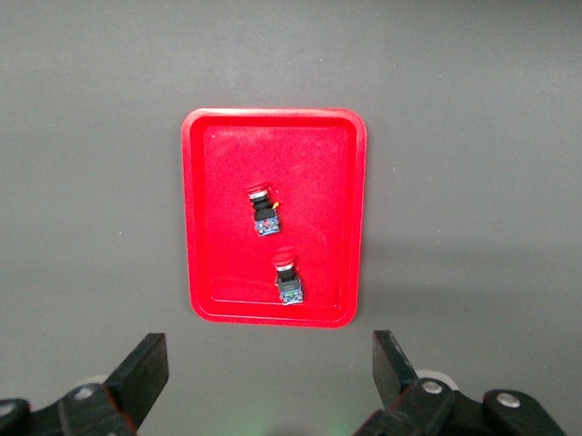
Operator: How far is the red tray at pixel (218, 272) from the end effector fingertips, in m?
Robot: Roughly 0.431m.
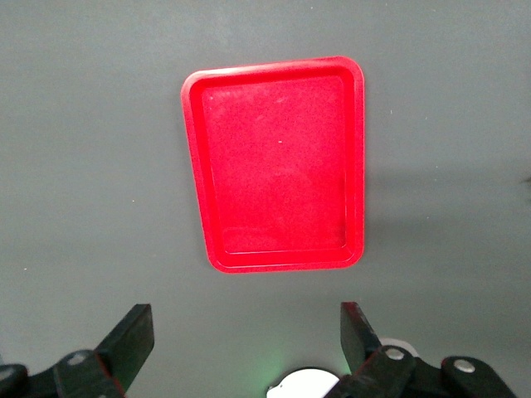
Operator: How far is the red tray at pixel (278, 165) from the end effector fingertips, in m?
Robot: Roughly 0.378m.
